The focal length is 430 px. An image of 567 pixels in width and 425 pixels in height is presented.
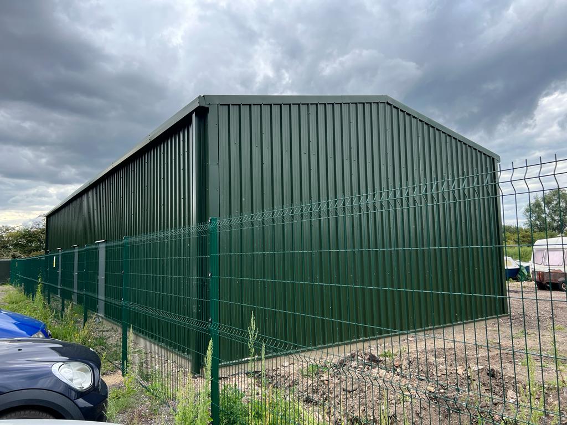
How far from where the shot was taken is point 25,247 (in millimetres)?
46781

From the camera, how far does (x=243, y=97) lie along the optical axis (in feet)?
25.8

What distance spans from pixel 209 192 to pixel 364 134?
3.94 metres

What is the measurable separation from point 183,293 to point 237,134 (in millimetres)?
3248

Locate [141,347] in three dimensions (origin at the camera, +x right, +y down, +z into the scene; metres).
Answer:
(-2.07, 1.98, 6.32)

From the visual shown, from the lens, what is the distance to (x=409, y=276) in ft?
30.1

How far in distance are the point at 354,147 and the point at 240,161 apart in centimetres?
276

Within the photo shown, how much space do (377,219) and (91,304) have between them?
241 inches

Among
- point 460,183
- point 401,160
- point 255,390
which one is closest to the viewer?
point 255,390

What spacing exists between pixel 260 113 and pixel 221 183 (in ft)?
5.21

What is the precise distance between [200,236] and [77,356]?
1773 mm

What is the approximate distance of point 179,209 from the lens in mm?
8719

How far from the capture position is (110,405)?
516 cm

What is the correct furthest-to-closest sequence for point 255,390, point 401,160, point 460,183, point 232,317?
1. point 401,160
2. point 460,183
3. point 232,317
4. point 255,390

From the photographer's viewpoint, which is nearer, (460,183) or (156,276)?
(156,276)

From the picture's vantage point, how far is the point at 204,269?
576 cm

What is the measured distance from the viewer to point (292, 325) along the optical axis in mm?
7484

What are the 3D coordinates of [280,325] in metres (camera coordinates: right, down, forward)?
(-0.05, 1.92, 7.33)

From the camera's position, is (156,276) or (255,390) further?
(156,276)

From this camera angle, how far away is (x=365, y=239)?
326 inches

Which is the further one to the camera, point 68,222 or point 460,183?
point 68,222

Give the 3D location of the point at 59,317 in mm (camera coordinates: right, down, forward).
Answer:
(-5612, 2629, 10859)

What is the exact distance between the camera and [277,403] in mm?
3826
